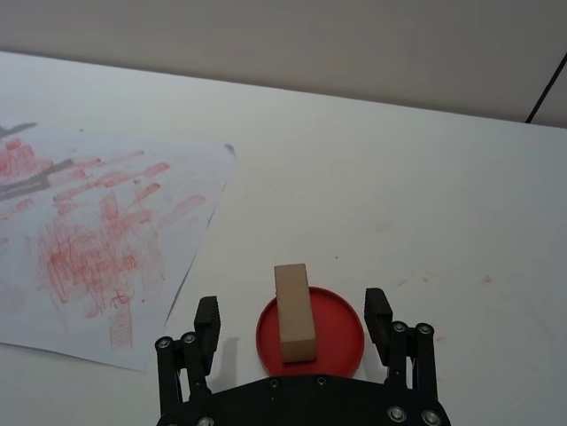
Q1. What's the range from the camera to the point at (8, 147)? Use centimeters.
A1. Approx. 31 centimeters.

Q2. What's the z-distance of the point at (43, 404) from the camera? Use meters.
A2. Approx. 0.19 meters.

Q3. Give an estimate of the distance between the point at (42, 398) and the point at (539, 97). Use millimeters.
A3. Approx. 511 millimeters.

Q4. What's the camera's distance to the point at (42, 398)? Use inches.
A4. Approx. 8 inches.

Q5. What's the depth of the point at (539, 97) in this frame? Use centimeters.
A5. Approx. 38 centimeters.

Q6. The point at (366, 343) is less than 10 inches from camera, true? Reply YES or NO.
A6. YES.

